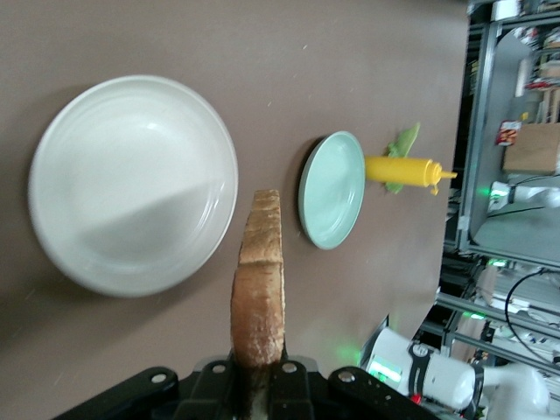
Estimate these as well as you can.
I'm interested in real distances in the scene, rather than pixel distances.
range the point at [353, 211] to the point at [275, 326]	22 inches
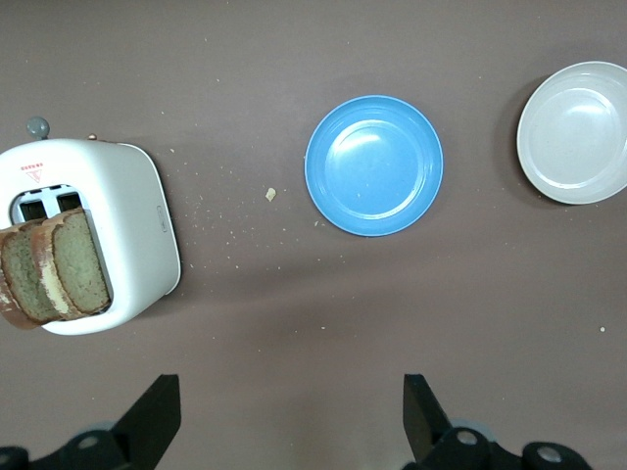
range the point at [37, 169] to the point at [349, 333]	18 inches
